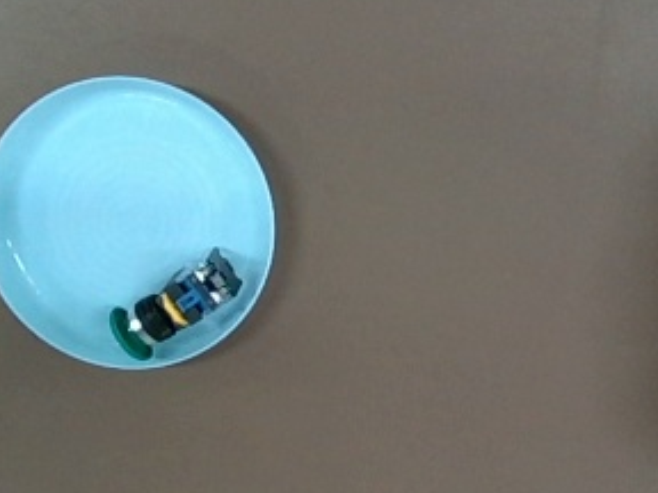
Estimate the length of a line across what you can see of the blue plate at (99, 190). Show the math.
Actual span ≈ 18.4 cm
Edge pixels: (126, 78), (126, 368)
Span in pixels = 368 - 78 = 290 px
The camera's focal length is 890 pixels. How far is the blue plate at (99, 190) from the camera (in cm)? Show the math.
Depth = focal length × actual span / span in pixels = 890 × 18.4 / 290 = 56.5 cm
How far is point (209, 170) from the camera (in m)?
0.559
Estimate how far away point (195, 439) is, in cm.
59.3
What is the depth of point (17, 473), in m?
0.598
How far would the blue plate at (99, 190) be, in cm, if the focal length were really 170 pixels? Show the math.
Depth = focal length × actual span / span in pixels = 170 × 18.4 / 290 = 10.8 cm
